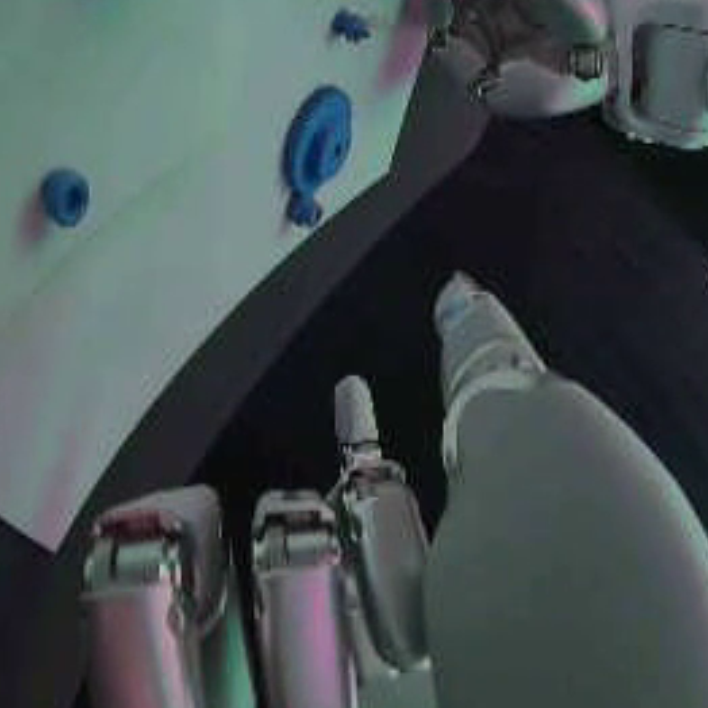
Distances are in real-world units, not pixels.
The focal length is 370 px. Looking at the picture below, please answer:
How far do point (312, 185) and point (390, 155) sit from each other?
169 mm

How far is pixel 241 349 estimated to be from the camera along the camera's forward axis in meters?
0.328

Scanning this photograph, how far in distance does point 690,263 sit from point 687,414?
43.87 inches

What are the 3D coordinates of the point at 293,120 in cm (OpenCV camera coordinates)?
(-4.3, -11.7, 22.1)

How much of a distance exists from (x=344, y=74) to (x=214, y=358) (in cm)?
19.2

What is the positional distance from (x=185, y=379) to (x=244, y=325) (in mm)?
68

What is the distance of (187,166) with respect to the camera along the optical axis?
6.60 inches

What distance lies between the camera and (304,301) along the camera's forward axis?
1.320 feet

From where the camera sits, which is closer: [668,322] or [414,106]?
[414,106]

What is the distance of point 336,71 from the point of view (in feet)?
0.747

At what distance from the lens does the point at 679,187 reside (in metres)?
1.914

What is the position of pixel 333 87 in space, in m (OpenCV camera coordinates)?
(-0.020, -0.142, 0.230)

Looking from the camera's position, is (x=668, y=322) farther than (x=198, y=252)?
Yes

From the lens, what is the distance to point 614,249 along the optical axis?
4.393 ft

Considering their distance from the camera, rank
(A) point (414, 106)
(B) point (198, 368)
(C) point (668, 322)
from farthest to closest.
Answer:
(C) point (668, 322) → (A) point (414, 106) → (B) point (198, 368)

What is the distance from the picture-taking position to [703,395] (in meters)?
1.027

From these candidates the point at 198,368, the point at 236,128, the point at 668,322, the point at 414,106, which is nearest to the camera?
the point at 236,128

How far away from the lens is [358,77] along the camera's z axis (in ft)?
0.827

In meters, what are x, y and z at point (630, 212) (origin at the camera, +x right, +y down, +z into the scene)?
(1.429, -0.712, 1.574)

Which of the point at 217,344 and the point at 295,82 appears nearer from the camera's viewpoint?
the point at 295,82

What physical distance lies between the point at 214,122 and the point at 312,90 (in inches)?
3.02

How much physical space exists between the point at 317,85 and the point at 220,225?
0.091 metres

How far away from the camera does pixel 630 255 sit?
1357 mm
